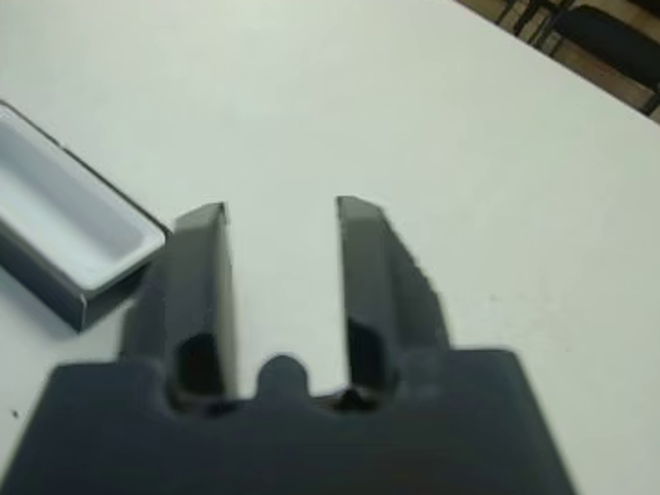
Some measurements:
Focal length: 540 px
nearer item, point column 75, row 87 vs point column 613, row 124: point column 75, row 87
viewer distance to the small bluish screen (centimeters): can't see any small bluish screen
box pixel: column 31, row 196
